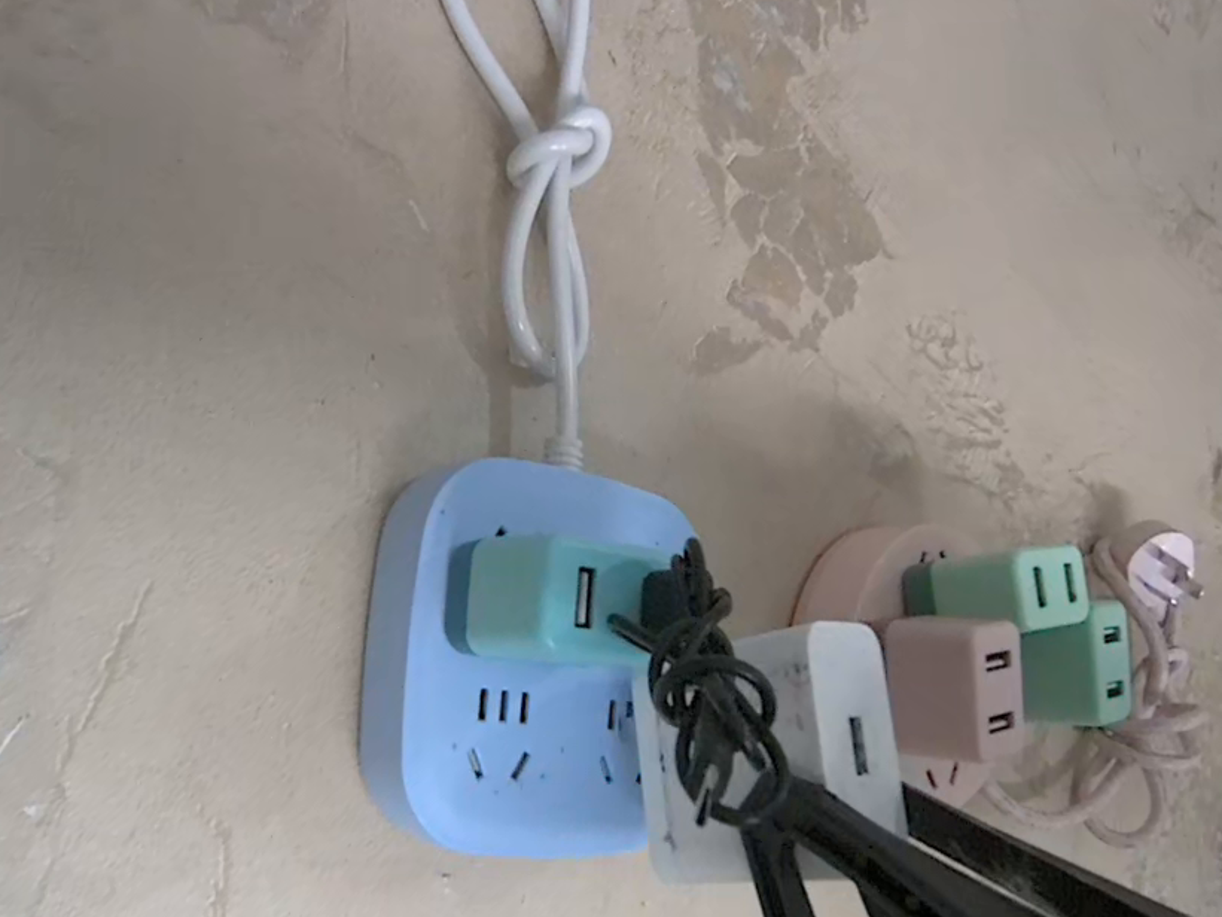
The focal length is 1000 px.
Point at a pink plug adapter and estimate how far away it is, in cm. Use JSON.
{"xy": [945, 657], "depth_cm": 34.8}
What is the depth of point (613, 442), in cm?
31.4
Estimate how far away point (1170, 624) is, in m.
0.525
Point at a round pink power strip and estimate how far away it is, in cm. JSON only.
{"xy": [856, 576], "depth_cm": 36.9}
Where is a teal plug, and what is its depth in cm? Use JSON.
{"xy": [549, 588], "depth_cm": 24.8}
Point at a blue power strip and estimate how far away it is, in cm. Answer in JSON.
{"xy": [490, 745], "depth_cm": 27.3}
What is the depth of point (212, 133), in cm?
24.1
